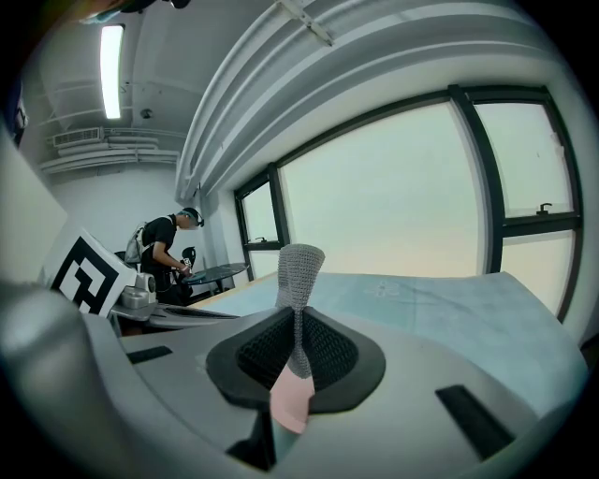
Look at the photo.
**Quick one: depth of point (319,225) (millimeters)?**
1235 mm.

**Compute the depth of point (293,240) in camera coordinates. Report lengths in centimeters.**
147.5 cm.

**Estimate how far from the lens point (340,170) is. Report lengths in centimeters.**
102.5 cm.

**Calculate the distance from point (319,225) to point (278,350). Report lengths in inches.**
46.6 in.

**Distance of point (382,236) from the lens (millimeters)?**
897 mm.

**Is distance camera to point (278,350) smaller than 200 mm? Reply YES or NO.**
YES.

